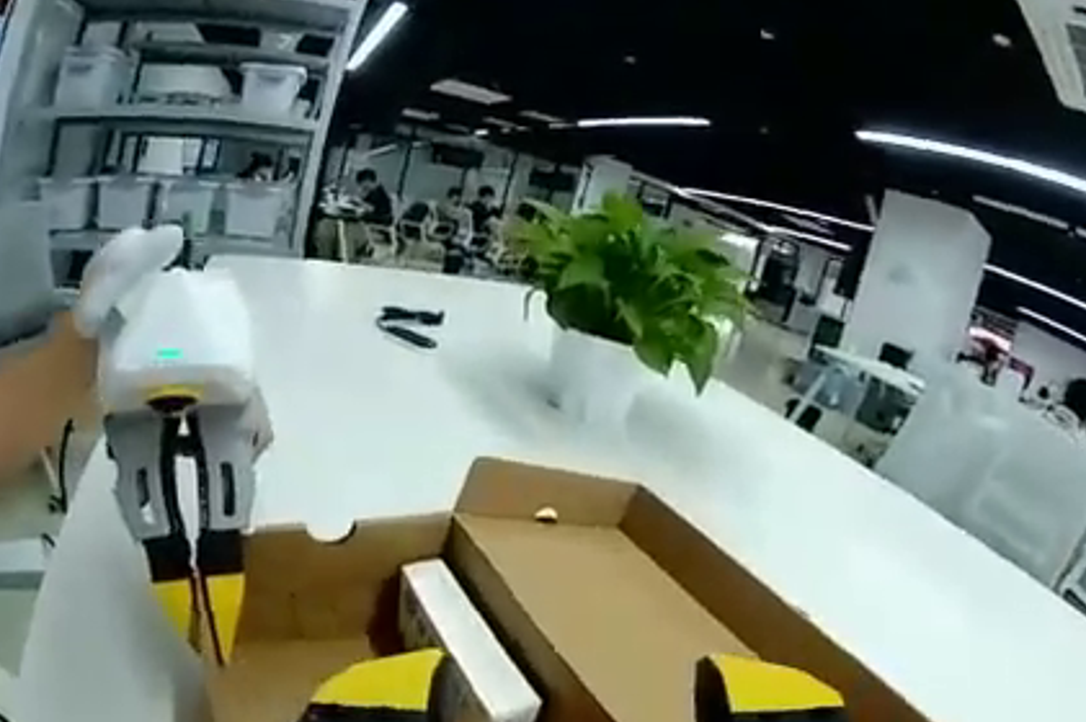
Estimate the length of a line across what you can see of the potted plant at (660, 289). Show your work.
Actual span ≈ 26.5 cm
Edges: (556, 320), (737, 268)
Span in pixels = √((737 − 556)² + (320 − 268)²) = 188 px
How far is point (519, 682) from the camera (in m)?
0.24
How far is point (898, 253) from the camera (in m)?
4.38
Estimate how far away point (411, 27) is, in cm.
357.5
